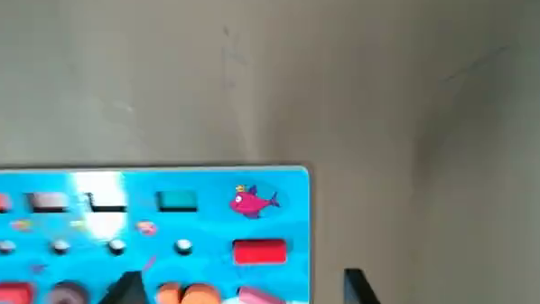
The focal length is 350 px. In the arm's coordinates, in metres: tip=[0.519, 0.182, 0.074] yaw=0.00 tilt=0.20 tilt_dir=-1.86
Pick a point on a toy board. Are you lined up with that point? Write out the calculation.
Toy board: at (215, 238)
Going straight down, the gripper lands at: (258, 203)
Error right in the image ≈ -0.030 m
Error up in the image ≈ -0.027 m
Image right, in the arm's axes = (cos(yaw), sin(yaw)) = (cos(0.00), sin(0.00)) = (1.000, 0.000)
Image up, in the arm's axes = (-sin(yaw), cos(yaw)) = (0.000, 1.000)
Move = error right × image right + error up × image up = -0.030 × (1.000, 0.000) + (-0.027) × (0.000, 1.000) = (-0.030, -0.027) m
New position = tip + move = (0.519, 0.182) + (-0.030, -0.027) = (0.489, 0.155) m
Distance to move = √((-0.030)² + (-0.027)²) = 0.040 m
Lined up (within 0.02 m)? 0.040 ≥ 0.02, so no
